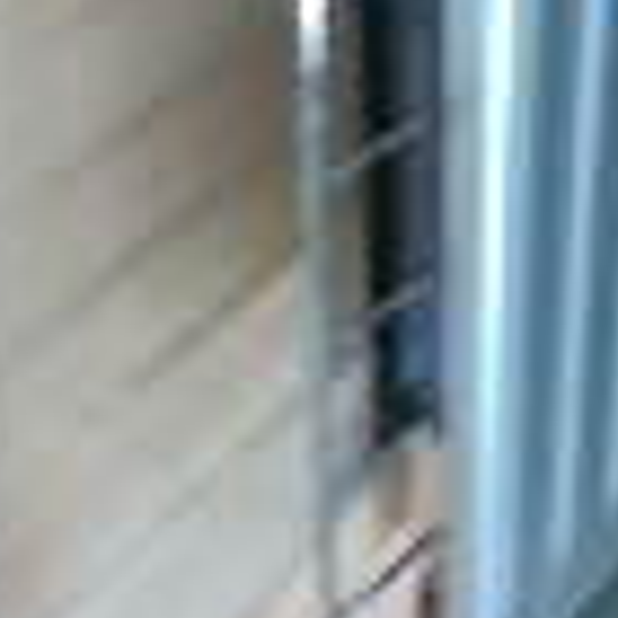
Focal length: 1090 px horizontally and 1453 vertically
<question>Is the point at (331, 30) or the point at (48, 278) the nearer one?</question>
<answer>point at (48, 278)</answer>
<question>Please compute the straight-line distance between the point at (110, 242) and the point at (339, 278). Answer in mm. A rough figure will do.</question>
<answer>88</answer>
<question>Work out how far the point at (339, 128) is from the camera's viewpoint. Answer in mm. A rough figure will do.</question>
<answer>313</answer>
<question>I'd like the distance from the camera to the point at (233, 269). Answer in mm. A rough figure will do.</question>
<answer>301</answer>
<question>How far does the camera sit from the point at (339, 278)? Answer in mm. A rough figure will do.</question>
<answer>333</answer>
